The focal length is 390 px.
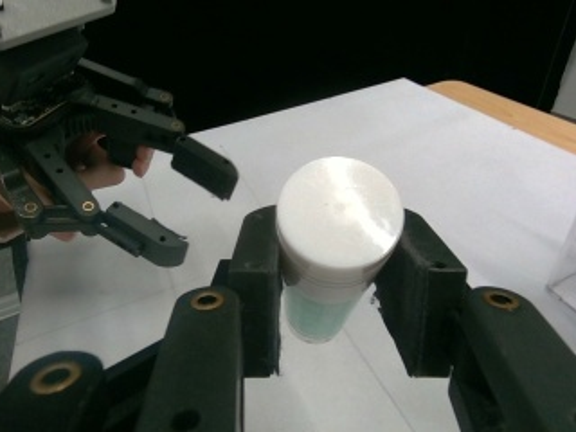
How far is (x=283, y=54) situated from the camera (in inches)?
39.83

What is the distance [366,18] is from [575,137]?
0.787 m

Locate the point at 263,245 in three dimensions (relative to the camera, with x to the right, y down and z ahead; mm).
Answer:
(-5, 6, 83)

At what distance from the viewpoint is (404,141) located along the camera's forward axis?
16.78 inches

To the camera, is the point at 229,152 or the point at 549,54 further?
the point at 549,54

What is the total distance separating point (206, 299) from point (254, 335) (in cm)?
1.3

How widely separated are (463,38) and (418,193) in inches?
47.17

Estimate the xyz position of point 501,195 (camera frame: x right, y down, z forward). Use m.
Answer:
(0.184, -0.018, 0.334)

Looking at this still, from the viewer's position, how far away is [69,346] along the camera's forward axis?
10.11 inches

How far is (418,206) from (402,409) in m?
0.179

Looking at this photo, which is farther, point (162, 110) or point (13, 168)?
point (162, 110)

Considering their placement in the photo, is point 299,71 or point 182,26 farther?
point 299,71

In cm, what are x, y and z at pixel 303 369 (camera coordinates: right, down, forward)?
(0.9, 8.9, 22.7)

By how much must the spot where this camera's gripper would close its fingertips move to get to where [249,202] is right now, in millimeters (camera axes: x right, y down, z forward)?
(-46, -19, 253)

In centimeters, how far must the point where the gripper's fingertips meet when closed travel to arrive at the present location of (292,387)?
14.0

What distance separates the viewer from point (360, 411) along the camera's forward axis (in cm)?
20.4

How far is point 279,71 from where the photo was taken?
1029 millimetres

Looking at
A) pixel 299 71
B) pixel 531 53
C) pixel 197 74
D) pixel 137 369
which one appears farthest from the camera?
pixel 531 53

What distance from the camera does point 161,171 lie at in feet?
1.385

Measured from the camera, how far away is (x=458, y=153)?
39.3cm

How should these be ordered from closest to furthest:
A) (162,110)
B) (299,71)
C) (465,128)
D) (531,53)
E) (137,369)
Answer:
(137,369), (162,110), (465,128), (299,71), (531,53)

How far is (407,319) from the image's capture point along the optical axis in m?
0.081

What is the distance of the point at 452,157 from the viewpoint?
390 millimetres

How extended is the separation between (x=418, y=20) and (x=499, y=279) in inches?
44.51

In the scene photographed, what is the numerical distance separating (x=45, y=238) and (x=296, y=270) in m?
0.337

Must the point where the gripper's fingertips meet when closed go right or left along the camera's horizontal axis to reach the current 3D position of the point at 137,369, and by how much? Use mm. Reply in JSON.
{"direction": "left", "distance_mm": 36}

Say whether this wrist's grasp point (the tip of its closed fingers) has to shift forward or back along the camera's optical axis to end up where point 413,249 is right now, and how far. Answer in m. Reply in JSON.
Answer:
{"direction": "back", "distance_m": 0.032}
